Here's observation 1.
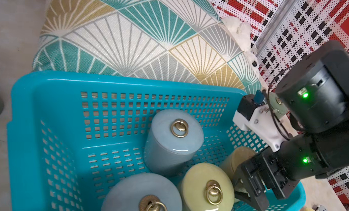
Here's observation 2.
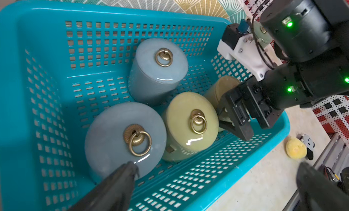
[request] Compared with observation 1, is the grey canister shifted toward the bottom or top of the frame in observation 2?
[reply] Top
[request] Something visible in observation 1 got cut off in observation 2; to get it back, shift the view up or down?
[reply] Up
